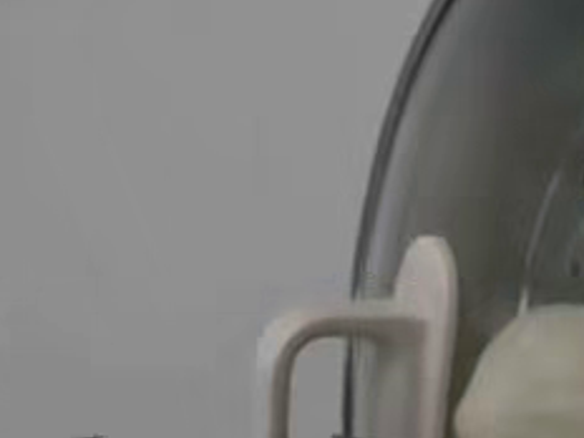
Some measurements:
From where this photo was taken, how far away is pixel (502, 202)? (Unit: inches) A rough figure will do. It's 13 in away.
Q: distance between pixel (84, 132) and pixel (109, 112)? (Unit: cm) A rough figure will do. They're about 2 cm apart.
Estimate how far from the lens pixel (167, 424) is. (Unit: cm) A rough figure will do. Its depth is about 50 cm.
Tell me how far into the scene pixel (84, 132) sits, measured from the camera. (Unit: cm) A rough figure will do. The depth is 49 cm.
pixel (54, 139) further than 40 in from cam no
